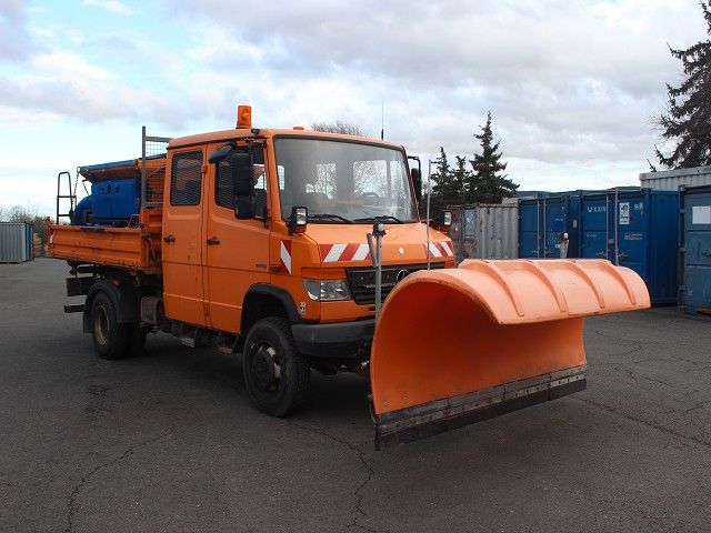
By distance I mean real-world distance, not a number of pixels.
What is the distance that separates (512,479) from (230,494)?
192cm

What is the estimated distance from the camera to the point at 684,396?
6480 mm

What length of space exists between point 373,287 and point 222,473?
6.44 feet

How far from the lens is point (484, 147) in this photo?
132 feet

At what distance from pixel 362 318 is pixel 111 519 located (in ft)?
8.08

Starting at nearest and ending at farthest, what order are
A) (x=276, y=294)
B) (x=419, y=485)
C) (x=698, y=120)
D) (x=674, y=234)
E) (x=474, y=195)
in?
1. (x=419, y=485)
2. (x=276, y=294)
3. (x=674, y=234)
4. (x=698, y=120)
5. (x=474, y=195)

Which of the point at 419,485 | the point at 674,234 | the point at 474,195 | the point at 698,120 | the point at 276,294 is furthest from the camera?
the point at 474,195

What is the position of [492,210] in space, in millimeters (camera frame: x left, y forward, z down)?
(-3904, 18391, -1596)

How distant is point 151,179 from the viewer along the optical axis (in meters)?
7.50

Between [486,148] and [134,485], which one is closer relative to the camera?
[134,485]

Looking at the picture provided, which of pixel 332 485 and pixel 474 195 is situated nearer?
pixel 332 485

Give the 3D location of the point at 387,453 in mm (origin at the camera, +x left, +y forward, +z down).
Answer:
(-243, 4965, 1438)

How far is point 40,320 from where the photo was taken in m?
12.7

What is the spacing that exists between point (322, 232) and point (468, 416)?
192cm

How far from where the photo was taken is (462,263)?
413 cm

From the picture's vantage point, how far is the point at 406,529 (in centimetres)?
376

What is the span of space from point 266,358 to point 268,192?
147 centimetres

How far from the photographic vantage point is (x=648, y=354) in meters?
8.62

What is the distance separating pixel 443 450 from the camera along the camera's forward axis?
16.5 feet

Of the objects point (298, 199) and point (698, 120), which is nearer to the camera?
point (298, 199)

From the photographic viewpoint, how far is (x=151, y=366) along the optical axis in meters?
8.21

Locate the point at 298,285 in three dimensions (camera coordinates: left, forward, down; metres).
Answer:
(0.48, 5.41, 0.16)

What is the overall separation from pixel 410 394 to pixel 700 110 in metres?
33.3
